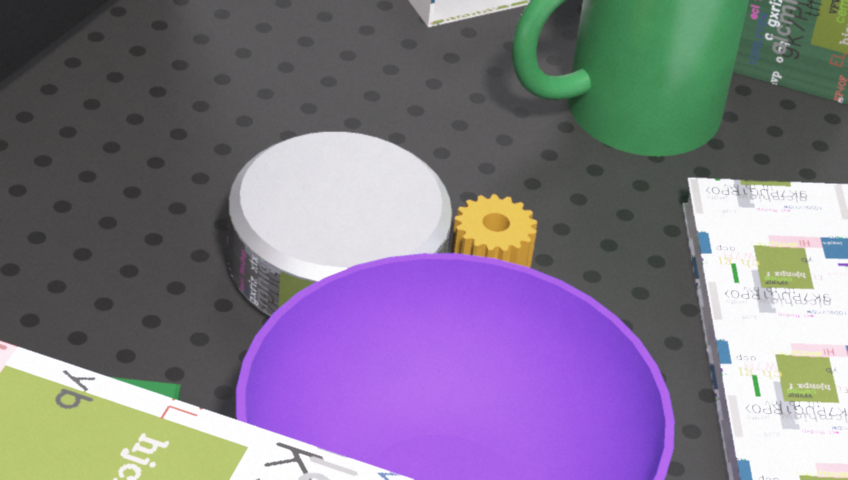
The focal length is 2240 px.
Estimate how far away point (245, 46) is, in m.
0.971
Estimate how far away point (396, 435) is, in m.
0.808
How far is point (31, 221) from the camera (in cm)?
88.0
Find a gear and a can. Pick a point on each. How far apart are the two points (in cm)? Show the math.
Gear: at (495, 230), depth ≈ 88.5 cm
Can: at (329, 212), depth ≈ 84.6 cm
Gap across the image ≈ 6.4 cm
Depth gap = 88.5 - 84.6 = 3.9 cm
Distance = sqrt(gap across the image^2 + depth gap^2) = sqrt(6.4^2 + 3.9^2) = 7.5 cm
